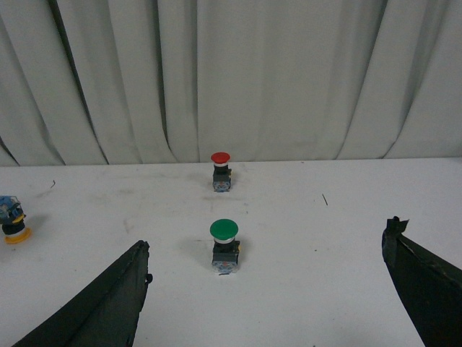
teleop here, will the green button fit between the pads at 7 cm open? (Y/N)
Y.

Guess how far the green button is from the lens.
37.8 cm.

